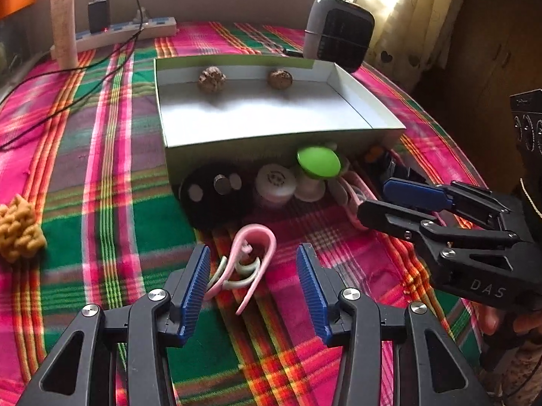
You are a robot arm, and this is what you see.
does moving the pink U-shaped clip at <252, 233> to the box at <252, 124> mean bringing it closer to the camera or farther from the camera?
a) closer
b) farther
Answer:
b
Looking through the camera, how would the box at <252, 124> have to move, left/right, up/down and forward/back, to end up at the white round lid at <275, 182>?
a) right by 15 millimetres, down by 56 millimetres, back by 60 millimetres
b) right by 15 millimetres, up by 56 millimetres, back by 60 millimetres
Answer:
a
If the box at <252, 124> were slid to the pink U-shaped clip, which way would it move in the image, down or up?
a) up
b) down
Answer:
b
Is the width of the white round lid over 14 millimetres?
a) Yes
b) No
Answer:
a
